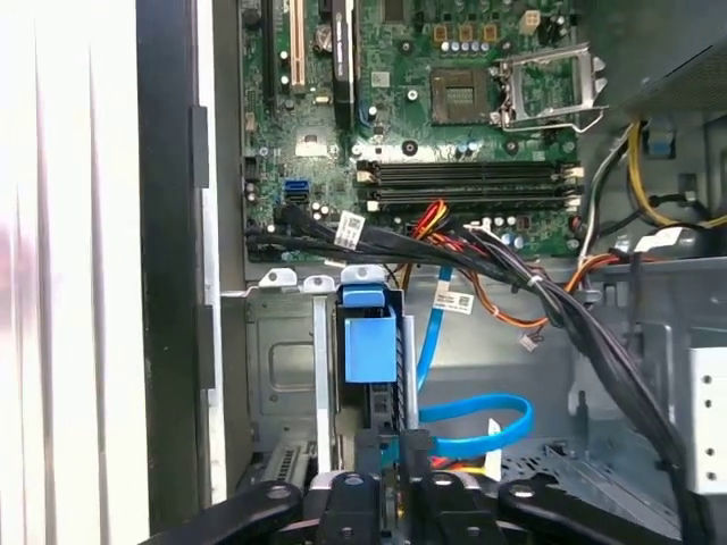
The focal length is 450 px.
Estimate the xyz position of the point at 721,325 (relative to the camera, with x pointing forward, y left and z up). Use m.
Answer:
(0.209, -0.170, -0.022)

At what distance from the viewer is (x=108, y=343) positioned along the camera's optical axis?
33.6cm

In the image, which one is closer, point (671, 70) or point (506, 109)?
point (671, 70)

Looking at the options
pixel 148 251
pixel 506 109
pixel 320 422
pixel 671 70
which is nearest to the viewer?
pixel 148 251

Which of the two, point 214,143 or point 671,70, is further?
point 671,70

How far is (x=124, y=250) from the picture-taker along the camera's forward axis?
337mm

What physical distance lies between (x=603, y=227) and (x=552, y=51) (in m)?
0.134

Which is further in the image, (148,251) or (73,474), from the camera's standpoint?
(73,474)

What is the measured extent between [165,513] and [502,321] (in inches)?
10.21

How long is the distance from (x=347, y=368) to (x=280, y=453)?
164mm

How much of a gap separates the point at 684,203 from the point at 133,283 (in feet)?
1.389

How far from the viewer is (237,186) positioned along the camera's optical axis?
0.304 m

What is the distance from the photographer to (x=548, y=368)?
0.344 meters

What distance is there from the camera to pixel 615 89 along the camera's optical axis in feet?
0.970

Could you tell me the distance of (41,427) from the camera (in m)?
0.334

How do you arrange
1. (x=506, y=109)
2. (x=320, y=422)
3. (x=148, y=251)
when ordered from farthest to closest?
1. (x=506, y=109)
2. (x=320, y=422)
3. (x=148, y=251)

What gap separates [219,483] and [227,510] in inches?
3.24

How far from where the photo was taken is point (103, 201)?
0.337m

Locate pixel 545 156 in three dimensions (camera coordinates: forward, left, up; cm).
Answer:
(33.1, -13.7, 9.0)

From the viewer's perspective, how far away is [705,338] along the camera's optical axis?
21.7cm

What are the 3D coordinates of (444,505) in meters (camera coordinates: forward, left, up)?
(0.101, -0.019, -0.052)

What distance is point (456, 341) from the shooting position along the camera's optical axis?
0.342 m

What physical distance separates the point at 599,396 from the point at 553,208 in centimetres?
13.4
